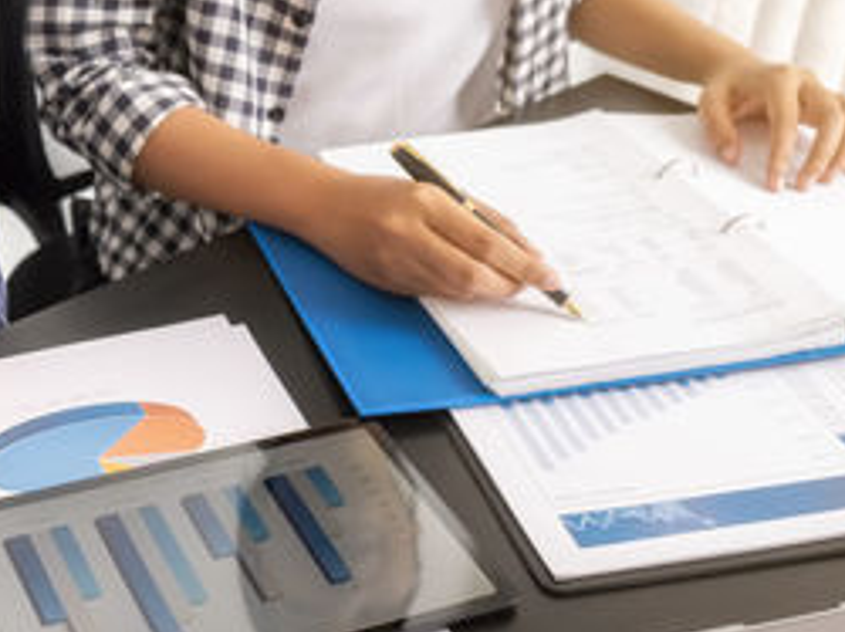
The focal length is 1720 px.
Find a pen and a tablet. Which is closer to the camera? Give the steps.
Pen: at (468, 204), depth ≈ 91.7 cm
Tablet: at (204, 572), depth ≈ 73.2 cm
Comparison: 73.2 < 91.7
Closer to the camera: tablet
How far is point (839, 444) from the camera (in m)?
0.81
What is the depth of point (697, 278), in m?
0.90
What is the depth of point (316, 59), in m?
1.20
